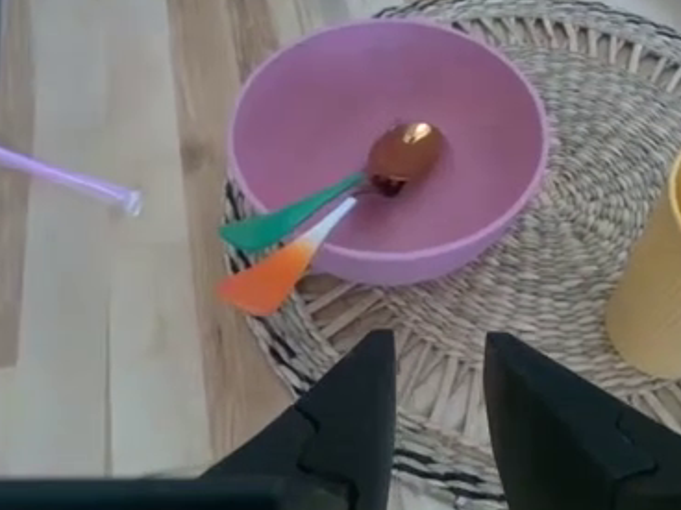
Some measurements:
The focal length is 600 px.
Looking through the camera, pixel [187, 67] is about 0.42 metres away.
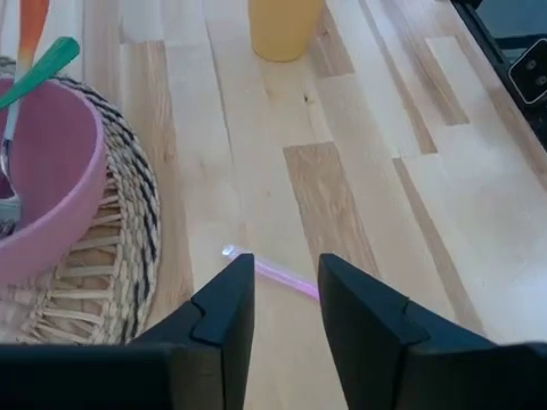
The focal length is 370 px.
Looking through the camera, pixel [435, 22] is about 0.40 metres away.
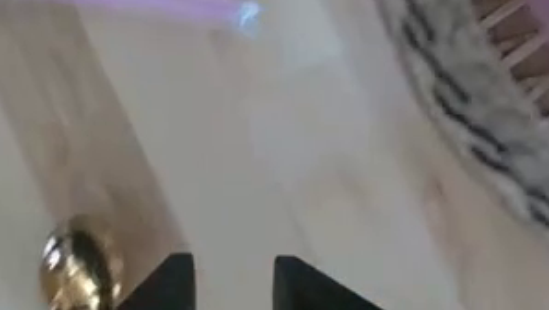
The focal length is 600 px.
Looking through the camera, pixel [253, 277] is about 0.23 metres away.
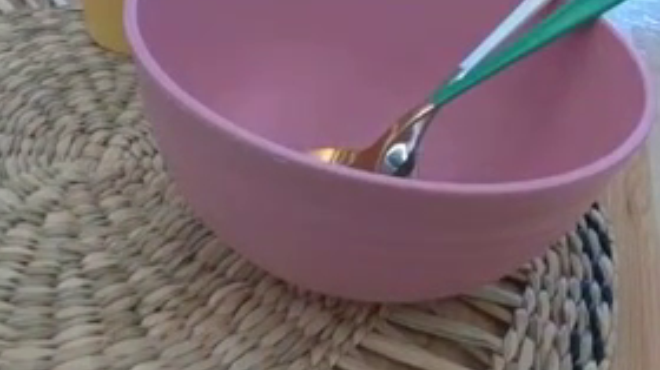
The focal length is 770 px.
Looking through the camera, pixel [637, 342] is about 0.24 metres away.
